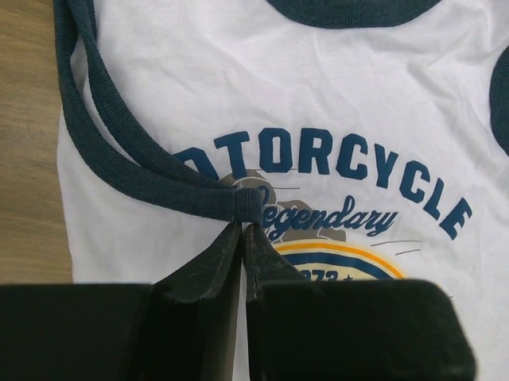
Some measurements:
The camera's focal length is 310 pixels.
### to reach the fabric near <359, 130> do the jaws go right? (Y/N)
Y

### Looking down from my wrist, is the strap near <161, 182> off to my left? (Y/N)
Y

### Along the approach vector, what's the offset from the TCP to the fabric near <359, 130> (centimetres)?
Approximately 7.1 centimetres.

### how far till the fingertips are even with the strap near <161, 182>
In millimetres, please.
About 19 millimetres, forward only.

